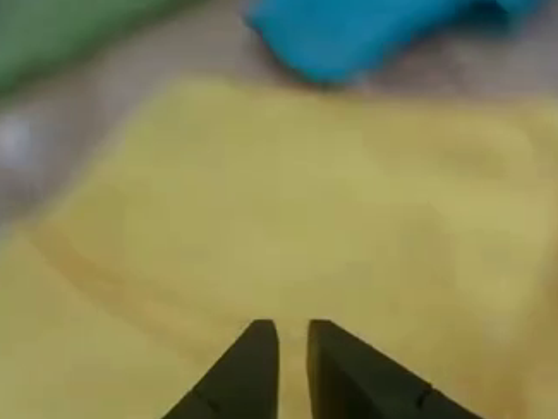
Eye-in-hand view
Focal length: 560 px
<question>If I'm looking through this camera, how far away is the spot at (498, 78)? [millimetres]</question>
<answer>236 mm</answer>
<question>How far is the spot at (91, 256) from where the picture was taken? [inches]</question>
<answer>8.2 in</answer>
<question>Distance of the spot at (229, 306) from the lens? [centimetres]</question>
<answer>17.9 cm</answer>
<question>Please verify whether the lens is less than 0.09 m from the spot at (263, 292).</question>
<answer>no</answer>
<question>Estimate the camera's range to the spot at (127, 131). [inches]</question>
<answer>10.4 in</answer>
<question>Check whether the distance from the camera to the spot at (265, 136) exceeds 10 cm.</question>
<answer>yes</answer>
